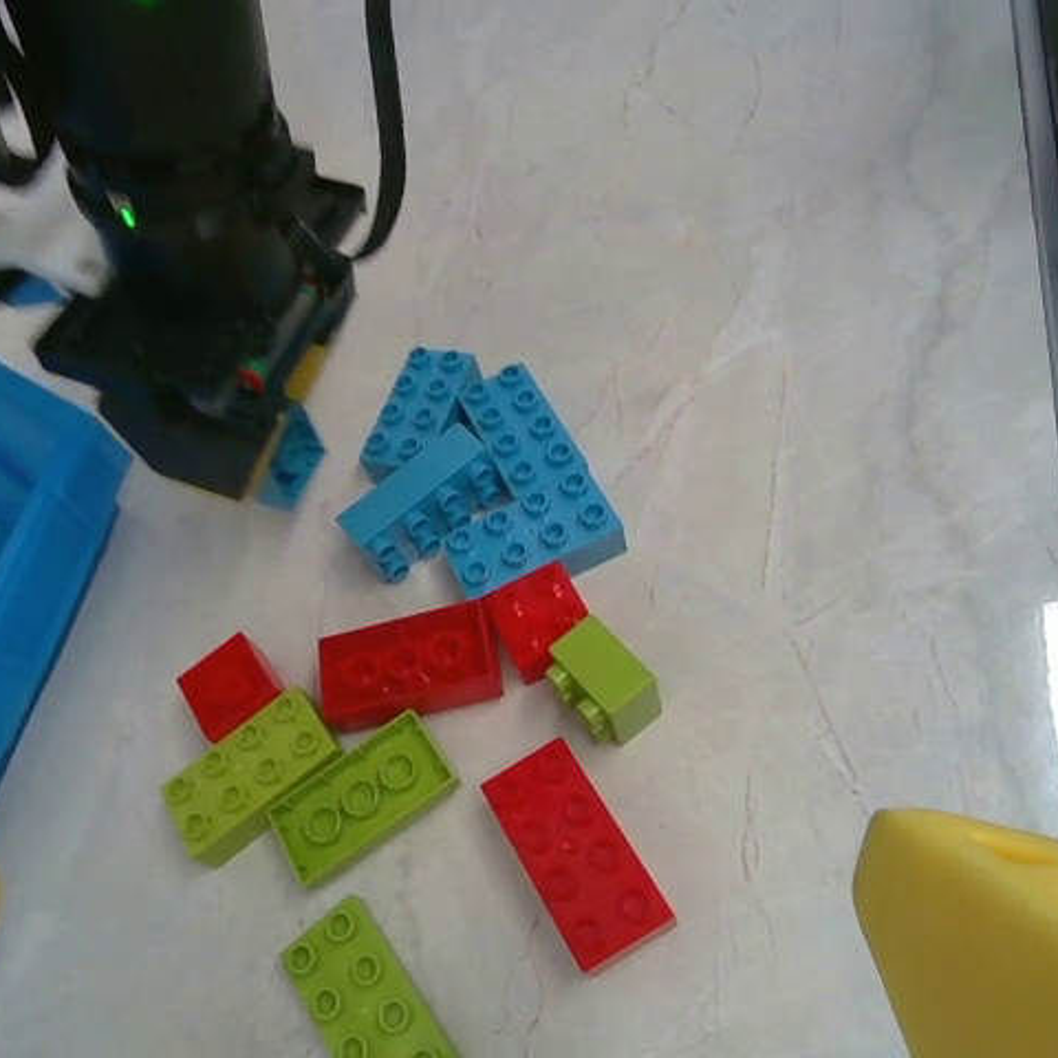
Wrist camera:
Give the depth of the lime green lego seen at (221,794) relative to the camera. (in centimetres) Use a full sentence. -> The distance from the camera to the lime green lego seen at (221,794) is 30.5 centimetres.
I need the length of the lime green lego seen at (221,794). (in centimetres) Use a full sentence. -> The overall length of the lime green lego seen at (221,794) works out to 6.2 centimetres.
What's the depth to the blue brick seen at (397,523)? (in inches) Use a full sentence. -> The blue brick seen at (397,523) is at a depth of 13.2 inches.
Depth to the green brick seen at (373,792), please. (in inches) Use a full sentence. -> Looking through the camera, the green brick seen at (373,792) is about 11.8 inches away.
